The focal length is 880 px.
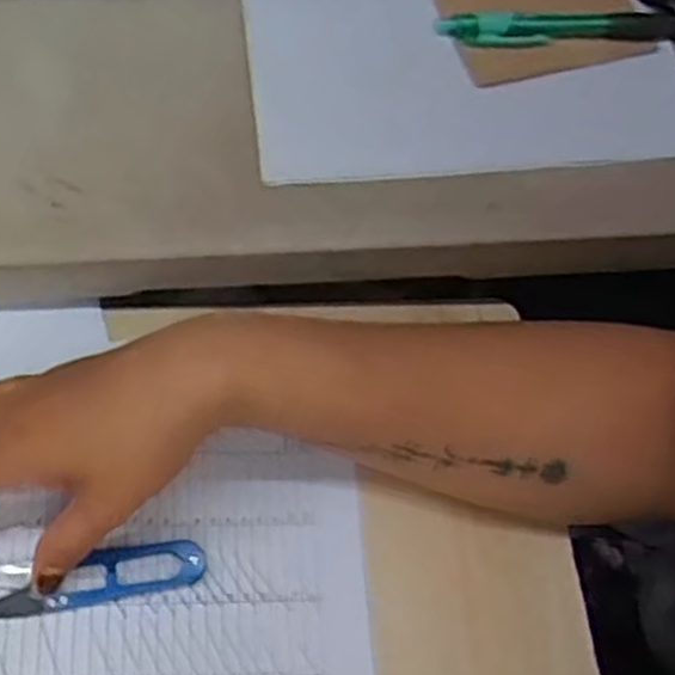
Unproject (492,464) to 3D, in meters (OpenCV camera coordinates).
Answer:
(0.064, 0.053, 0.371)

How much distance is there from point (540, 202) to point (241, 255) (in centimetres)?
14.3

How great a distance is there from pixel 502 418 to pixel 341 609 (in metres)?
0.108

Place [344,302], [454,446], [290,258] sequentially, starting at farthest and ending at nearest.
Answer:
[344,302]
[290,258]
[454,446]

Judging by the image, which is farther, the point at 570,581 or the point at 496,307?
the point at 496,307

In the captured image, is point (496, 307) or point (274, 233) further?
point (496, 307)

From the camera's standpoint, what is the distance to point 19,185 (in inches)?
16.05

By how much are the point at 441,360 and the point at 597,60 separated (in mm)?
210

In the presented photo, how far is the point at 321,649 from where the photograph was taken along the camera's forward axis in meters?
0.369

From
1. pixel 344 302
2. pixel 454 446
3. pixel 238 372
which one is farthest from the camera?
pixel 344 302

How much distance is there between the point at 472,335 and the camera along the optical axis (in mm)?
383

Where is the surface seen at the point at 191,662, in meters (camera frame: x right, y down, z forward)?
(-0.061, 0.137, 0.358)

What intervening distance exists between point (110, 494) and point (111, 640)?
7.2cm

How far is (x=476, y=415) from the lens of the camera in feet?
1.197

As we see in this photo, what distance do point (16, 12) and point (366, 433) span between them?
0.290 metres

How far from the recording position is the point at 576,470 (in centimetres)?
37.1

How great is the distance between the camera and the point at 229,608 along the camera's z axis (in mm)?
372

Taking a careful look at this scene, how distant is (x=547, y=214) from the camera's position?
0.424 metres

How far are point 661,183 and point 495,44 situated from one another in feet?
0.360

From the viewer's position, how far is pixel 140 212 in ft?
1.330

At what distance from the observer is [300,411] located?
1.134 ft

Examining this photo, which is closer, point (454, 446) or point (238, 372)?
point (238, 372)

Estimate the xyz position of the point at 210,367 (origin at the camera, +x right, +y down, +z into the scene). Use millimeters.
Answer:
(-48, 11, 330)
